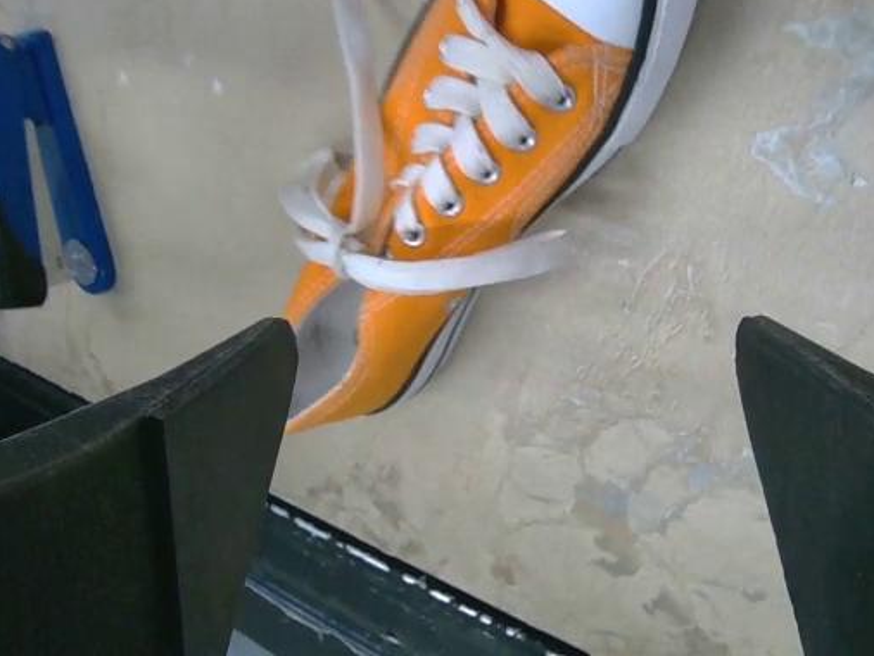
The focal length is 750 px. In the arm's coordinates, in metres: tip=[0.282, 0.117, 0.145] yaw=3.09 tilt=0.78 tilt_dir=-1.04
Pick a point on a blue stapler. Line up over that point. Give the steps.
Blue stapler: at (11, 64)
Going straight down, the gripper lands at: (698, 209)
Gap right in the picture ≈ -0.362 m
Gap up in the picture ≈ 0.046 m
Picture right, in the arm's axes = (cos(yaw), sin(yaw)) = (cos(3.09), sin(3.09)) = (-0.999, 0.052)
Picture up, in the arm's axes = (-sin(yaw), cos(yaw)) = (-0.052, -0.999)
Move = gap right × picture right + gap up × picture up = -0.362 × (-0.999, 0.052) + 0.046 × (-0.052, -0.999) = (0.359, -0.065) m
Goal = tip + move = (0.282, 0.117) + (0.359, -0.065) = (0.641, 0.052) m
Distance to move = √(0.359² + (-0.065)²) = 0.365 m
Lined up before moving (within 0.02 m)? 0.365 ≥ 0.02, so no
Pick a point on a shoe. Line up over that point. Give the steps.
Shoe: at (536, 61)
Going straight down, the gripper lands at: (698, 209)
Gap right in the picture ≈ -0.037 m
Gap up in the picture ≈ 0.050 m
Picture right, in the arm's axes = (cos(yaw), sin(yaw)) = (cos(3.09), sin(3.09)) = (-0.999, 0.052)
Picture up, in the arm's axes = (-sin(yaw), cos(yaw)) = (-0.052, -0.999)
Move = gap right × picture right + gap up × picture up = -0.037 × (-0.999, 0.052) + 0.050 × (-0.052, -0.999) = (0.034, -0.052) m
Goal = tip + move = (0.282, 0.117) + (0.034, -0.052) = (0.316, 0.065) m
Distance to move = √(0.034² + (-0.052)²) = 0.062 m
Lined up before moving (within 0.02 m)? 0.062 ≥ 0.02, so no
